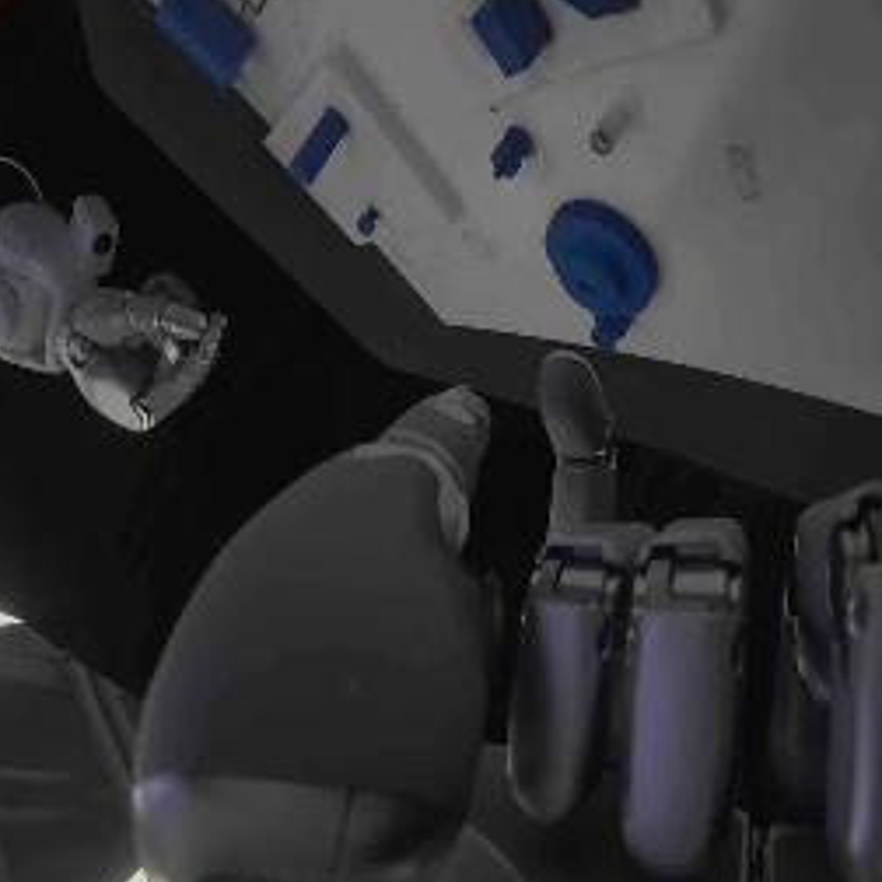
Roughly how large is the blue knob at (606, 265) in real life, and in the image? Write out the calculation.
Physical span ≈ 5.7 cm
Opposite edges: (567, 203), (636, 313)
Span in pixels = √((636 − 567)² + (313 − 203)²) = 130 px
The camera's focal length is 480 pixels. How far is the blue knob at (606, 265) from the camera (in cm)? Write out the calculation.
Distance = focal length × physical span / span in pixels = 480 × 5.7 / 130 = 21.0 cm
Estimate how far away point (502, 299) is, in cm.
34.2
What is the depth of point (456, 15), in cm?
14.6
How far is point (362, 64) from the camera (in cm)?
20.5
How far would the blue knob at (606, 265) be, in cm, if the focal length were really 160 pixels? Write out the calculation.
Distance = focal length × physical span / span in pixels = 160 × 5.7 / 130 = 7.0 cm
